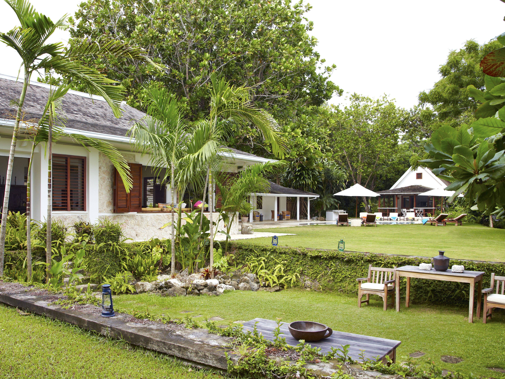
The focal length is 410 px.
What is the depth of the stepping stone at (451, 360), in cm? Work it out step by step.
Opposite edges: (440, 357), (462, 360)
Real size ≈ 22.9 cm
Size in pixels = sqrt((462 - 440)^2 + (360 - 357)^2) = 22 px
Depth = focal length * real size / size in pixels = 410 * 22.9 / 22 = 426.8 cm
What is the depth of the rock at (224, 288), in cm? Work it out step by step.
Opposite edges: (216, 288), (234, 287)
Real size ≈ 34.4 cm
Size in pixels = sqrt((234 - 216)^2 + (288 - 287)^2) = 18 px
Depth = focal length * real size / size in pixels = 410 * 34.4 / 18 = 783.6 cm
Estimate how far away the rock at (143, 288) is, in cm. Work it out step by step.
Opposite edges: (135, 289), (155, 285)
Real size ≈ 37.1 cm
Size in pixels = sqrt((155 - 135)^2 + (289 - 285)^2) = 20 px
Depth = focal length * real size / size in pixels = 410 * 37.1 / 20 = 760.5 cm
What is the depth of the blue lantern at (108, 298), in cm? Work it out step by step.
Opposite edges: (108, 283), (108, 317)
Real size ≈ 35.0 cm
Size in pixels = 317 - 283 = 34 px
Depth = focal length * real size / size in pixels = 410 * 35.0 / 34 = 422.1 cm
